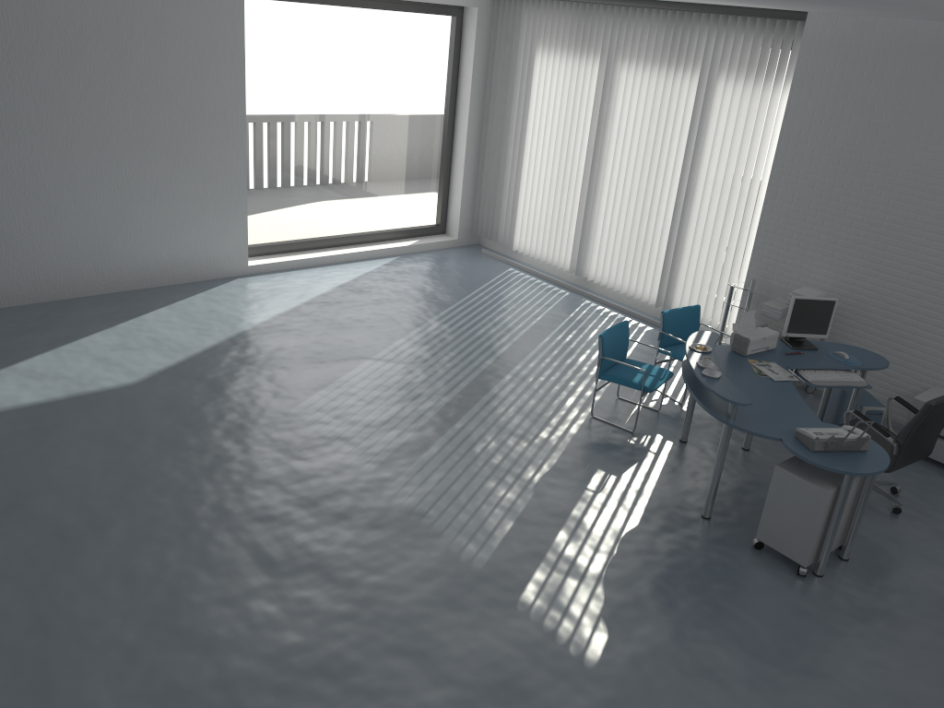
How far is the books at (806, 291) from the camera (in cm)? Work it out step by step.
Edge pixels: (793, 290), (826, 294)
Actual size ≈ 29.2 cm
Size in pixels = √((826 - 793)² + (294 - 290)²) = 33 px
Focal length ≈ 820 px
Distance = focal length × actual size / size in pixels = 820 × 29.2 / 33 = 725.6 cm
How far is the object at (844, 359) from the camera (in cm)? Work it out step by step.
Edge pixels: (827, 352), (861, 364)
Actual size ≈ 27.4 cm
Size in pixels = √((861 - 827)² + (364 - 352)²) = 36 px
Distance = focal length × actual size / size in pixels = 820 × 27.4 / 36 = 624.1 cm
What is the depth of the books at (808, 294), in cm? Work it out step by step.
Edge pixels: (790, 294), (825, 295)
Actual size ≈ 30.8 cm
Size in pixels = √((825 - 790)² + (295 - 294)²) = 35 px
Distance = focal length × actual size / size in pixels = 820 × 30.8 / 35 = 721.6 cm
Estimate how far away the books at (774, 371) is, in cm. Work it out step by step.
Edge pixels: (750, 360), (795, 381)
Actual size ≈ 35.9 cm
Size in pixels = √((795 - 750)² + (381 - 360)²) = 50 px
Distance = focal length × actual size / size in pixels = 820 × 35.9 / 50 = 588.8 cm
